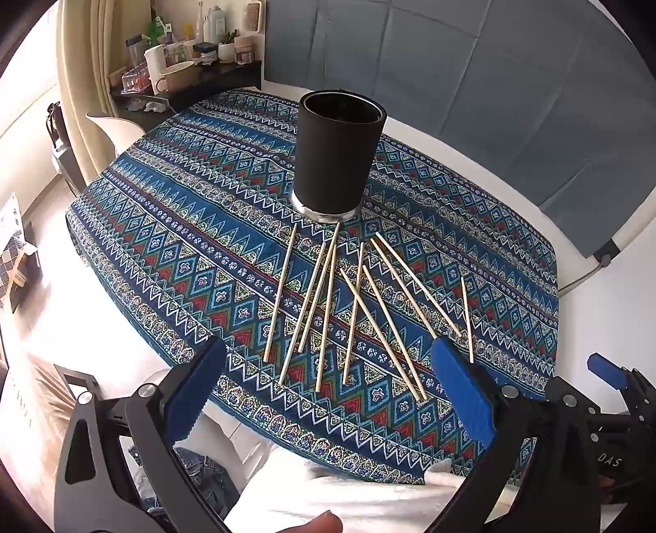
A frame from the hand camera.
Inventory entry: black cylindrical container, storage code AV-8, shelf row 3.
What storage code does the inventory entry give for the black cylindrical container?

AV-8

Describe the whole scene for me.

A table covered in a blue geometric-patterned cloth holds a black cylindrical container and a scattering of thin wooden sticks. Black gripper arms with blue pads reach in from the lower edge of the view. Behind the table there is a grey covering on one side and a dark shelf crowded with small household items on the other.

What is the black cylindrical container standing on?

A table with a patterned cloth

From where this photo was taken, how far away is the patterned cloth at pixel 164,229?

By my estimate, the patterned cloth at pixel 164,229 is 13.1 inches from the camera.

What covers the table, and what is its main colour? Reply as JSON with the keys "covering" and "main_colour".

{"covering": "patterned tablecloth", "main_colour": "blue"}

